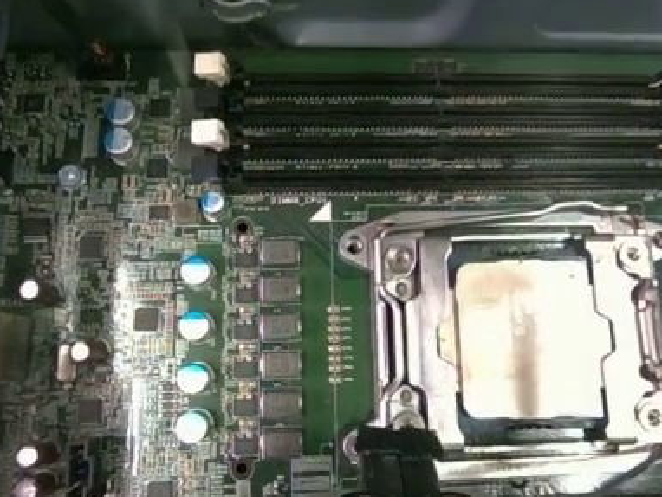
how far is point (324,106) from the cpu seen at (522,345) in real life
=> about 9cm
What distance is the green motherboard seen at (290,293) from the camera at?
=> about 20cm
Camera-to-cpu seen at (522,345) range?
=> about 19cm
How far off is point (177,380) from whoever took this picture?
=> about 19cm
